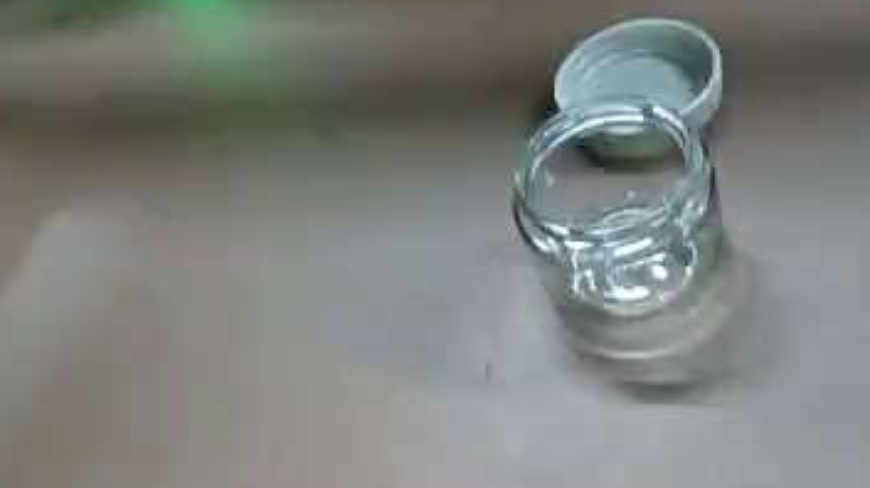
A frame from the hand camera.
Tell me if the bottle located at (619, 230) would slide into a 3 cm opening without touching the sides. No
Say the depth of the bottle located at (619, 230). ~39.3 cm
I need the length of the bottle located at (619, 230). ~13.1 cm
